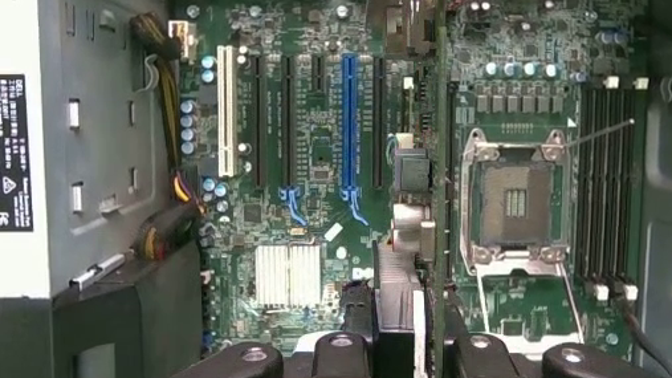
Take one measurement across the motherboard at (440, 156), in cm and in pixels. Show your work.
True size ≈ 31.7 cm
Endpoints: (182, 153), (641, 159)
Apparent size = √((641 - 182)² + (159 - 153)²) = 459 px
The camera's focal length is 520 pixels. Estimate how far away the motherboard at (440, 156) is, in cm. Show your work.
Depth = focal length · true size / apparent size = 520 · 31.7 / 459 = 35.9 cm
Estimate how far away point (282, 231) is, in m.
0.359
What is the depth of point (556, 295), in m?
0.368
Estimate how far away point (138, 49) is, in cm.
30.4
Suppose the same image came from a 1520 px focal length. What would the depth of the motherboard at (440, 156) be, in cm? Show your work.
Depth = focal length · true size / apparent size = 1520 · 31.7 / 459 = 105.0 cm
